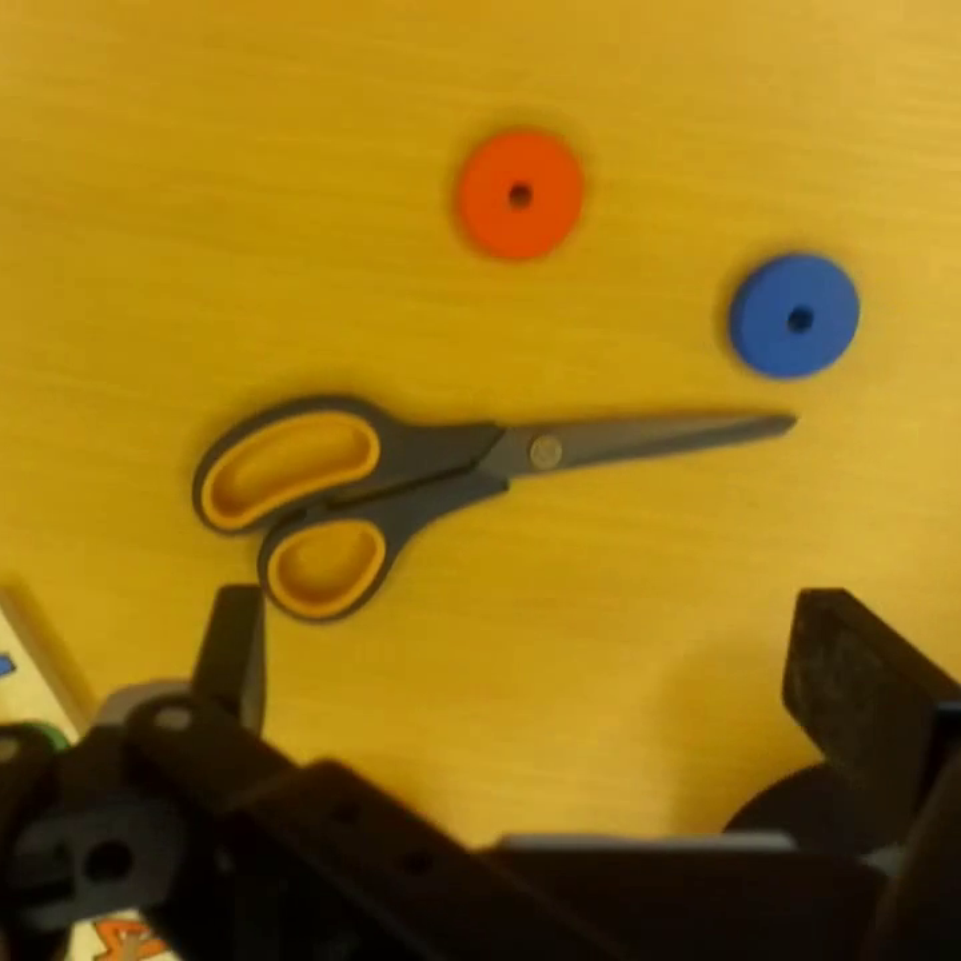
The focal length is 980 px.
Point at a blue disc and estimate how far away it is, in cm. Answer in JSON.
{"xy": [796, 302], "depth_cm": 29.9}
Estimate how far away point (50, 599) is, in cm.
35.3
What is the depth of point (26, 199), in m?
0.308
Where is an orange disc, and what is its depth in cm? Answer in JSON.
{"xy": [522, 182], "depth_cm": 29.2}
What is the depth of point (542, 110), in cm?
29.3
